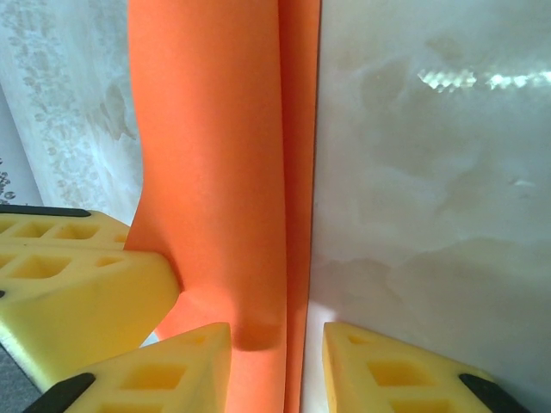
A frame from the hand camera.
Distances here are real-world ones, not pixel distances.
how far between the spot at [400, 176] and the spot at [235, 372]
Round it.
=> 8 centimetres or so.
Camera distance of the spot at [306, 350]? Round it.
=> The spot at [306, 350] sits about 10 centimetres away.
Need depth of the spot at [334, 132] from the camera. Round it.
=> 7 centimetres from the camera.
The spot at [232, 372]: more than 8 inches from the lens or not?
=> No
